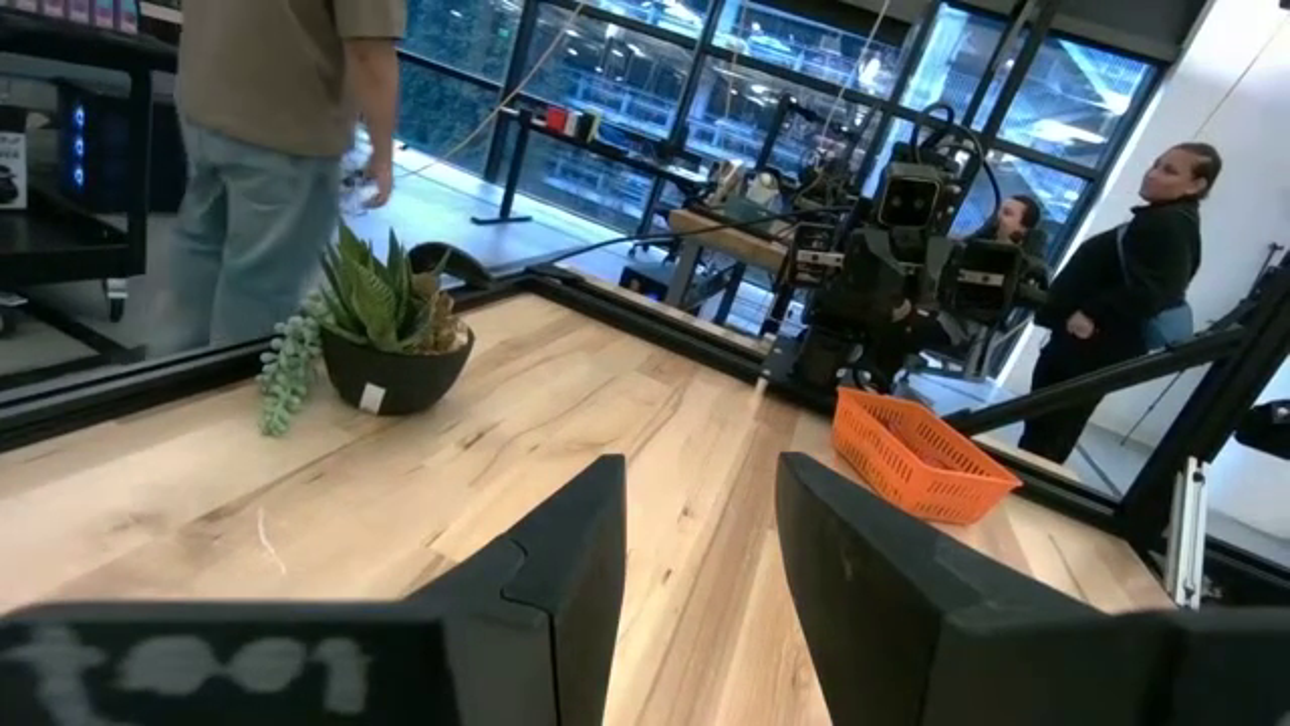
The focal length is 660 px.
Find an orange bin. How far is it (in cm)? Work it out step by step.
Location: (924, 466)
Endpoints: (839, 402), (984, 512)
Span in the image = sqrt((984 - 839)**2 + (512 - 402)**2) = 182 px
Actual span ~ 15.7 cm
Depth = focal length * actual span / span in the image = 660 * 15.7 / 182 = 56.9 cm
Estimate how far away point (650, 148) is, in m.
3.949
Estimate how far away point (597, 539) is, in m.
0.075
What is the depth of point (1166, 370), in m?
0.634
